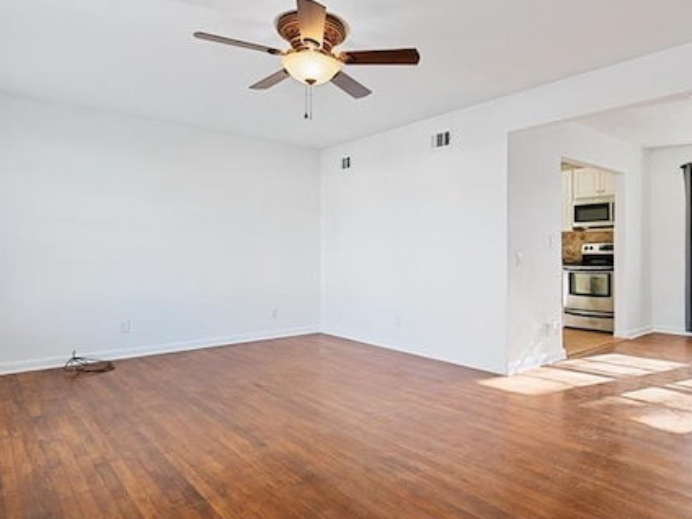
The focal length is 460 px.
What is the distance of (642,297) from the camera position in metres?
6.36

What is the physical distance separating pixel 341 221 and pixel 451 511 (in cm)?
488

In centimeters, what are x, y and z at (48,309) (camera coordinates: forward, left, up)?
(509, 301, -51)

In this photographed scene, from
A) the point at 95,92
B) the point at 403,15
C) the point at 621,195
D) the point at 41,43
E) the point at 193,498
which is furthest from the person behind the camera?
the point at 621,195

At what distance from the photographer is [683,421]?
3.05 metres

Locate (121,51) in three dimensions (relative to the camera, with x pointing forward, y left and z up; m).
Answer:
(3.63, 1.63, 1.53)

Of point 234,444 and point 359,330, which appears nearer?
point 234,444

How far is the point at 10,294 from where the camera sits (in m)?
4.92

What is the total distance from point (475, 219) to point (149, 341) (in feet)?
13.1

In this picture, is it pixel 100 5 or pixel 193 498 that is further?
pixel 100 5

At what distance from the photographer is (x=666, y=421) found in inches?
121

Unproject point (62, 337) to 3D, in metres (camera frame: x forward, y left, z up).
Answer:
(5.17, 2.91, -0.81)

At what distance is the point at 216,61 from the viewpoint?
3.72 metres

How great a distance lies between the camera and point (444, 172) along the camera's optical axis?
5.03 m

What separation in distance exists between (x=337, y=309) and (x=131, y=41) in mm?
4231

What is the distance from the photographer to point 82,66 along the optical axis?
157 inches

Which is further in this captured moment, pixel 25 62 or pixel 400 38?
pixel 25 62

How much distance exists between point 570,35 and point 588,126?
270cm

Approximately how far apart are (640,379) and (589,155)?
8.99 feet

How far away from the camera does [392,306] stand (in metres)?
5.77

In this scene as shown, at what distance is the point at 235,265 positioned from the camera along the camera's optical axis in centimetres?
627

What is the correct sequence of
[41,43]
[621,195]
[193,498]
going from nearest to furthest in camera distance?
[193,498] → [41,43] → [621,195]

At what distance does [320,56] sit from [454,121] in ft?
8.38
